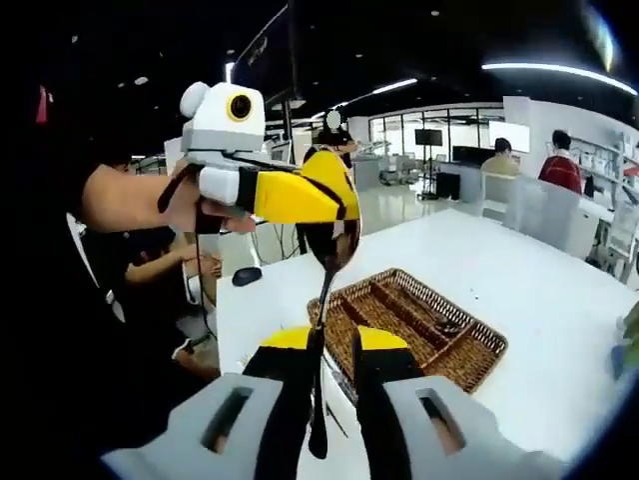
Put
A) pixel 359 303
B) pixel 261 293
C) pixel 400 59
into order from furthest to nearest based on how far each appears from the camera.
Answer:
pixel 400 59
pixel 261 293
pixel 359 303

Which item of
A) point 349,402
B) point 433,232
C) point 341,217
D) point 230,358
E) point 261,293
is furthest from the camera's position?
point 433,232

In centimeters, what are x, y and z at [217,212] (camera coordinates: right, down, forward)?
(-11.5, -2.2, 18.9)

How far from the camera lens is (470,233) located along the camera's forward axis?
2.519ft

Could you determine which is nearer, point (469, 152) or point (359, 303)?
point (359, 303)

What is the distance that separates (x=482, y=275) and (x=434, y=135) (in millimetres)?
4133

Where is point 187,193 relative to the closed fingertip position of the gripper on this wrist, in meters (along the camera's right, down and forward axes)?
(-0.159, -0.097, 0.048)

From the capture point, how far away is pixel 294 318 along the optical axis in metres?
0.46

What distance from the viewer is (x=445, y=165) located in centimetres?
405.0

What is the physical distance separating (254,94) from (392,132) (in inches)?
265.55

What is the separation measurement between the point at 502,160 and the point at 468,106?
168.45 inches

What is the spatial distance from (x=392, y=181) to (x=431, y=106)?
2681 millimetres

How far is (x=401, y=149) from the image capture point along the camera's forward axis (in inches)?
230.32

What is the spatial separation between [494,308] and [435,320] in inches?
7.08

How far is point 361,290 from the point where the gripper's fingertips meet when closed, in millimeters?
379

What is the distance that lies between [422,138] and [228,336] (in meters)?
4.55

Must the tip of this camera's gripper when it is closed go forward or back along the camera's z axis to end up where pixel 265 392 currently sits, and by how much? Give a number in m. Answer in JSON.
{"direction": "back", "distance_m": 0.074}

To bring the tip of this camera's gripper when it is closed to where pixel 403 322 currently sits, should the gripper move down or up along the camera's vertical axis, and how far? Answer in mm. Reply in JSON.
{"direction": "down", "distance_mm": 132}

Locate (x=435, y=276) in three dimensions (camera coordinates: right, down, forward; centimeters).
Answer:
(30.1, 12.3, 54.7)

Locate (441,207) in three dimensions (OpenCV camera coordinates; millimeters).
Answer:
(2184, -524, 3754)

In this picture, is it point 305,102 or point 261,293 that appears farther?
point 305,102

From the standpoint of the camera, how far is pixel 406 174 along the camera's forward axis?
560.6 centimetres

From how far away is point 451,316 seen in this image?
1.210 ft

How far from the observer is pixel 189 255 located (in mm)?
775

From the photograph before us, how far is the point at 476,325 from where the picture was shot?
0.31m

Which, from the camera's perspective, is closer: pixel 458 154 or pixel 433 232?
pixel 433 232

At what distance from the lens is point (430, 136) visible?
12.039 ft
